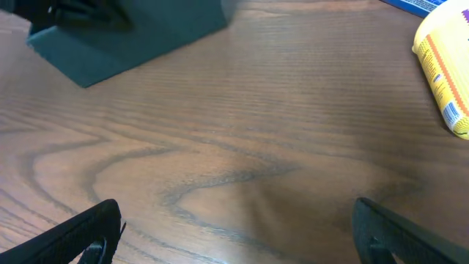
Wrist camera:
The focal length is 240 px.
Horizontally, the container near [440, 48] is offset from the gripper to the right.
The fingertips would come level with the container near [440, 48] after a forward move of 100 millimeters.
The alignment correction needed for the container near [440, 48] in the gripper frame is 143 millimeters to the right and 56 millimeters up.
